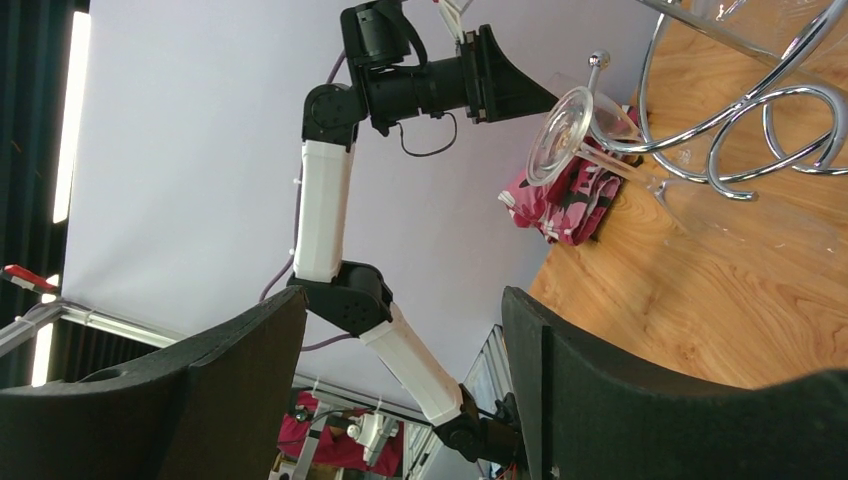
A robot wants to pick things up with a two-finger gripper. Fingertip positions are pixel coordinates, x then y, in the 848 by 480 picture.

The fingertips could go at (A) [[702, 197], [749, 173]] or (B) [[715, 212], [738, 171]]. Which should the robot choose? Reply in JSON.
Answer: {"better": "B", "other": "finger_hits_object"}

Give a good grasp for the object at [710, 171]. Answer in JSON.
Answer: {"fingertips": [[708, 209], [733, 159]]}

